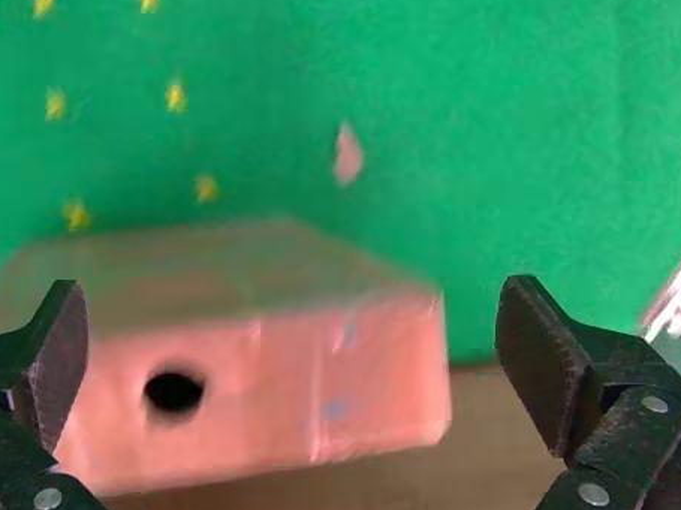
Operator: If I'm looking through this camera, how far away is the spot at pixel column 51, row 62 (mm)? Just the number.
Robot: 388
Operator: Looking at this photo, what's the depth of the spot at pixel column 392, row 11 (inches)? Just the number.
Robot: 16.8
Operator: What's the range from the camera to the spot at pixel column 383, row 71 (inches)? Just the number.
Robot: 17.0
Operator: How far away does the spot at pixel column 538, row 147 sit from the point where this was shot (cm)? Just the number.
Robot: 46.1
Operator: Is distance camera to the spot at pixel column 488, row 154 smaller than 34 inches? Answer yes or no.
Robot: Yes.
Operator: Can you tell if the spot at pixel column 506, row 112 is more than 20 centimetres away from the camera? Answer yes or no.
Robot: Yes.
